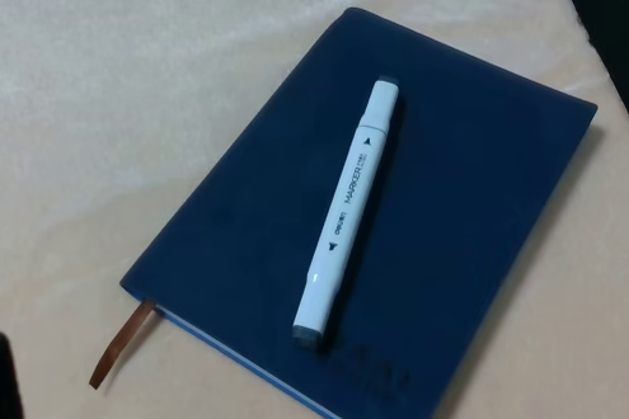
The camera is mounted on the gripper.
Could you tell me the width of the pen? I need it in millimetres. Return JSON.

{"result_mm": 16}

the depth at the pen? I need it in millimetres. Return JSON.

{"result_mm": 361}

